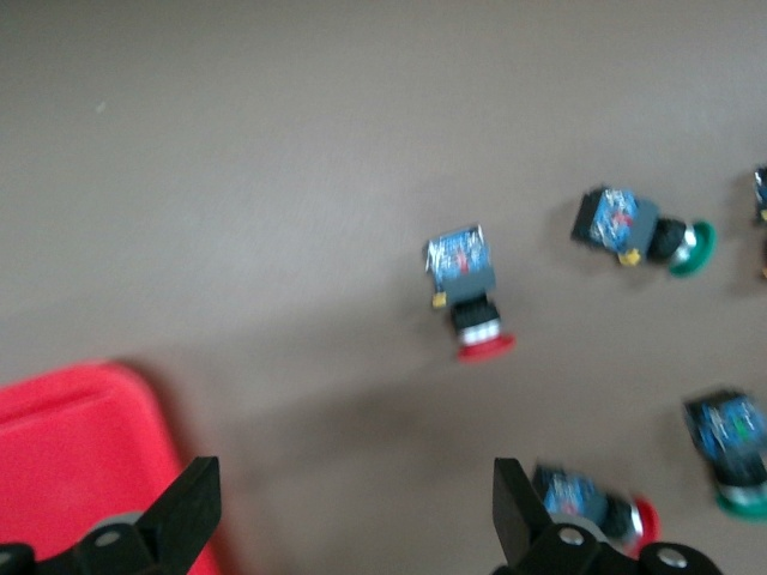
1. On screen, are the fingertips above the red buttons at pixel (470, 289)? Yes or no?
No.
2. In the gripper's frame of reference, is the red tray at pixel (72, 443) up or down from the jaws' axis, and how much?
4.4 cm down.
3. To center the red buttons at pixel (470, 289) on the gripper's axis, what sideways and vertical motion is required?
6.1 cm to the right, 5.4 cm up.
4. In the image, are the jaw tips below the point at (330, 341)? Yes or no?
Yes.
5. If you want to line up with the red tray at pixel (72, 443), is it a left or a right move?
Left.
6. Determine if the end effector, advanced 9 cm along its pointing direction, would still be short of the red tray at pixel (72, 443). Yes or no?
Yes.
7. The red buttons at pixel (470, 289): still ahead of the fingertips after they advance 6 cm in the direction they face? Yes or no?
Yes.
